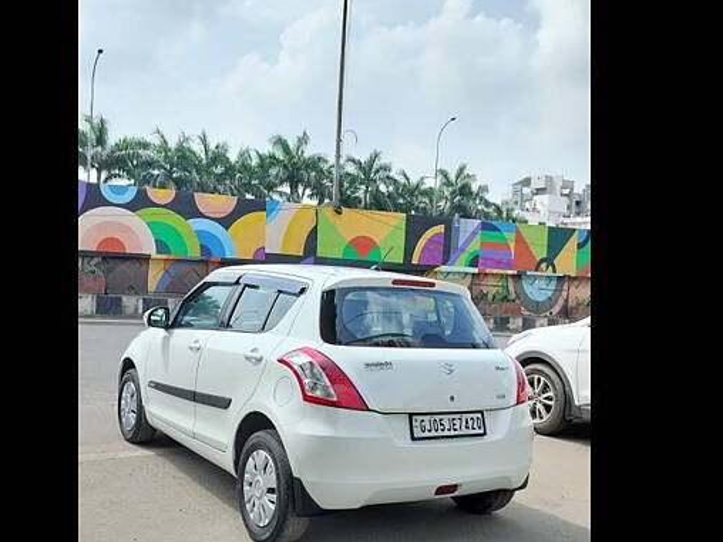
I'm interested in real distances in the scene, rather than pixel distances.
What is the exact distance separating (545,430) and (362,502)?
3724 millimetres

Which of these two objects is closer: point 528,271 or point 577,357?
point 577,357

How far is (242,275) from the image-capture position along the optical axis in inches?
190

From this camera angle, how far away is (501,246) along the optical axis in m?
27.5

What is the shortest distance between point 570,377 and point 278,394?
12.1ft

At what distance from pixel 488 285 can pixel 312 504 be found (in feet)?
79.6

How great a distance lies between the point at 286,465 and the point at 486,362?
1.28m

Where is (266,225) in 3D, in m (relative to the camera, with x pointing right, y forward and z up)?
(-3.28, 24.25, 1.58)

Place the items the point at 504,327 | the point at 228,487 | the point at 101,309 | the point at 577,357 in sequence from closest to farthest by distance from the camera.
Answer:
1. the point at 228,487
2. the point at 577,357
3. the point at 101,309
4. the point at 504,327

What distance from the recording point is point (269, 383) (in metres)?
3.81

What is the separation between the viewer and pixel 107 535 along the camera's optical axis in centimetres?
375

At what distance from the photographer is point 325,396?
3536 millimetres

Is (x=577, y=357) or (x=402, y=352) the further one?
(x=577, y=357)

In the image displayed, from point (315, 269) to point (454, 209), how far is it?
41.9 meters

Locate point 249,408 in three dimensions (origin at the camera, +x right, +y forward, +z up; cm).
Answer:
(-63, 392, -78)

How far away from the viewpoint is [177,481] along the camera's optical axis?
4770mm

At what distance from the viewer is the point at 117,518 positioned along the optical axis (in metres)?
4.03

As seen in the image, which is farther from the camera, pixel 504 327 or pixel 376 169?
pixel 376 169

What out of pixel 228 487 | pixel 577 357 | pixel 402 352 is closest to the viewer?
pixel 402 352

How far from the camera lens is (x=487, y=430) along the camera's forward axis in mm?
3893

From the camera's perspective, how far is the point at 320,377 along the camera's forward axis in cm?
357

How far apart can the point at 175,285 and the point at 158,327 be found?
713 inches

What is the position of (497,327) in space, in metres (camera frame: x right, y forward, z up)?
(4.65, 24.18, -1.95)
